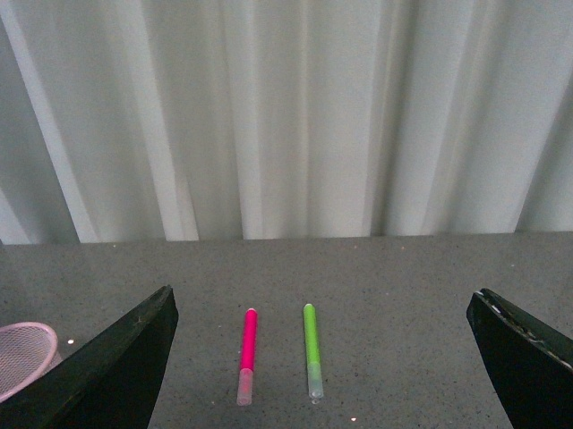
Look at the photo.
How far away does the green marker @ (311,349) sit from the point where this was shot, in mm? No need to be exact.

425 millimeters, roughly.

How far away does the pink cup @ (22,353) sit from the point where this was shot, in mm? No need to be exact.

342 millimeters, roughly.

How far away does the pink pen @ (248,355) sit from the point where this was shot, in mm? No need to be exact.

421 millimeters, roughly.

How far away does pixel (42,111) sit from the point where this was shot, in mm? No need to be exact.

522 millimeters, roughly.

